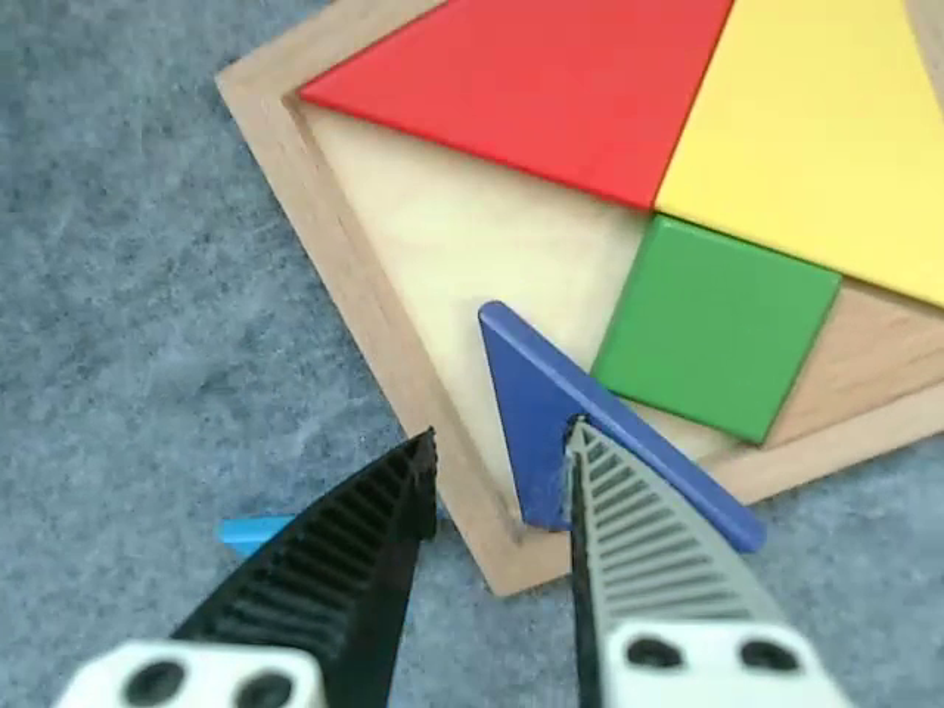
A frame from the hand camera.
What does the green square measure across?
about 0.035 m
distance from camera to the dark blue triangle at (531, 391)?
about 0.130 m
